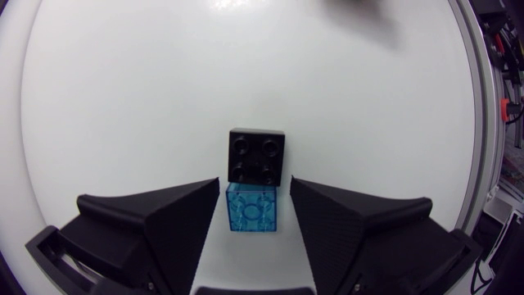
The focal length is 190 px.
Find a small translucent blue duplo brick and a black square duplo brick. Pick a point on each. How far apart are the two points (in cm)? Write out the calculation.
Small translucent blue duplo brick: pixel (251, 204), depth: about 10.6 cm
Black square duplo brick: pixel (255, 143), depth: about 12.2 cm
Gap across the image: about 3.6 cm
Depth gap = 12.2 - 10.6 = 1.6 cm
Distance = sqrt(gap across the image^2 + depth gap^2) = sqrt(3.6^2 + 1.6^2) = 3.9 cm
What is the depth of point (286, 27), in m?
0.111
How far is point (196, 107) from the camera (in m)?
0.123
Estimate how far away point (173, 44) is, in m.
0.119
